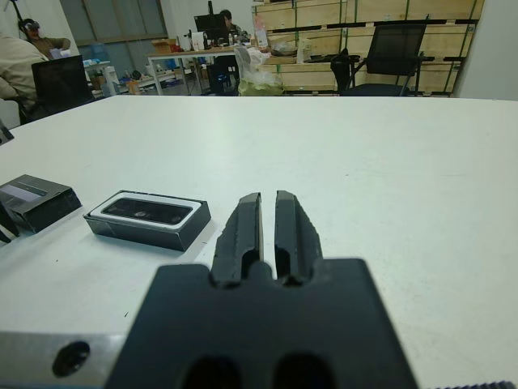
How far are the person at [24, 57] and the lid at [36, 198] from each other, in inches? Digits only.
=> 91
What's your best estimate of how long the box at [146, 231] is, in inches? Digits only.
=> 4
I want to know how far the box at [146, 231] is from the camera. [inches] Digits only.
=> 8
depth from camera for the person at [24, 57]
[inches] Digits only.
=> 64
